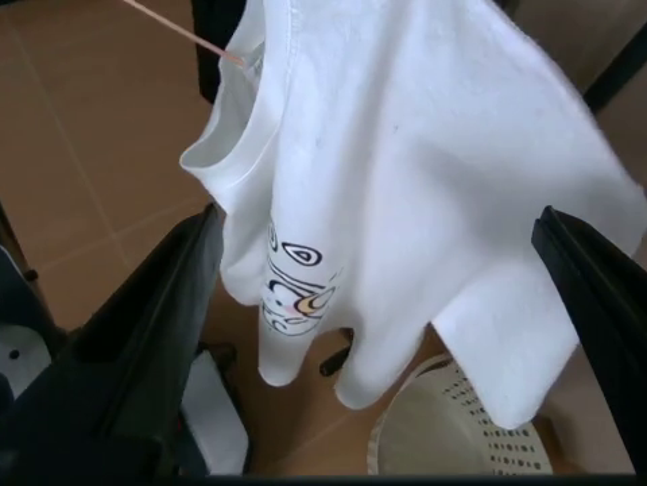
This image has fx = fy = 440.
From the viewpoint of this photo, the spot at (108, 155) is 4.6 feet away.
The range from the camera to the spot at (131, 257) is 4.2 feet.
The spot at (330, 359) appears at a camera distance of 3.8 feet.
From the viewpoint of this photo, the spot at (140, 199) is 4.5 feet away.
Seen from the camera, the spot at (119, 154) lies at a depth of 4.6 feet.
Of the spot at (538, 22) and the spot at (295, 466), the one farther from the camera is the spot at (295, 466).
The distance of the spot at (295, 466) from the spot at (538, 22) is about 3.6 feet.
